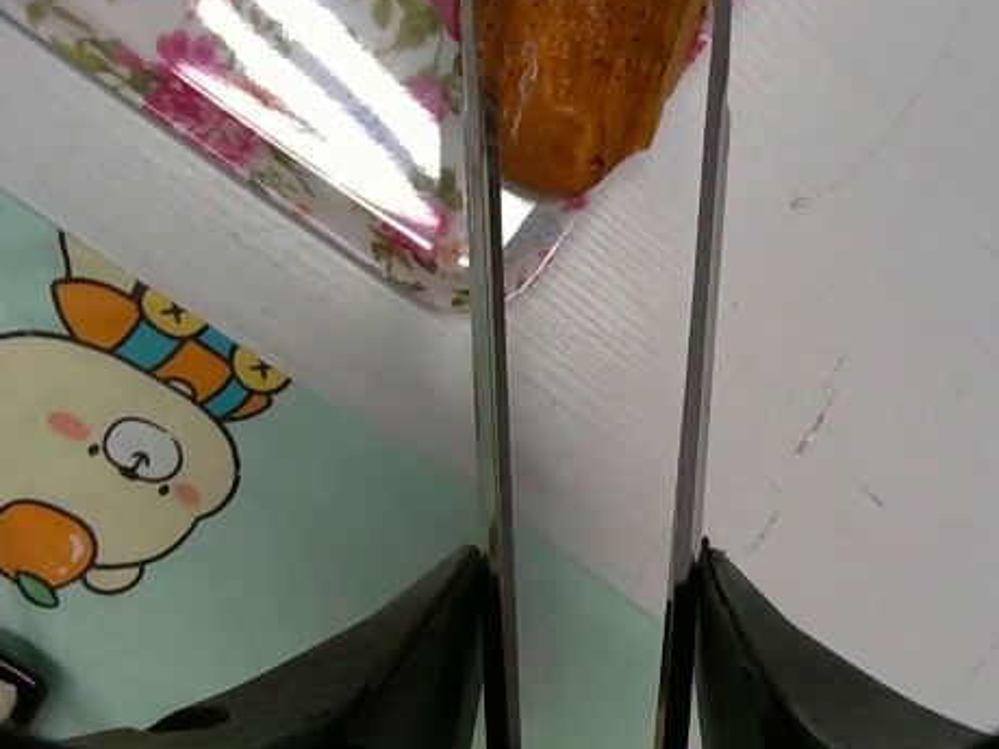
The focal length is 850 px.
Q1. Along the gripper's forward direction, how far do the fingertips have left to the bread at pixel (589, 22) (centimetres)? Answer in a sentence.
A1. The bread at pixel (589, 22) lies ahead of the gripper tips, along the gripper axis, by 11.9 centimetres.

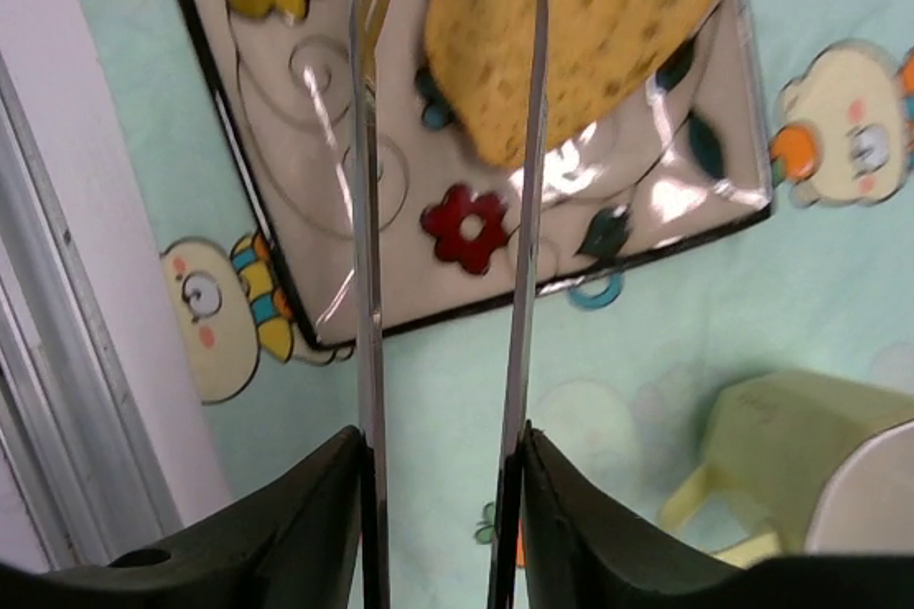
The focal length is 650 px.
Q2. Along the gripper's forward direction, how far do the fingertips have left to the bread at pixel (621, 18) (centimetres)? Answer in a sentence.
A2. The bread at pixel (621, 18) lies ahead of the gripper tips, along the gripper axis, by 17.3 centimetres.

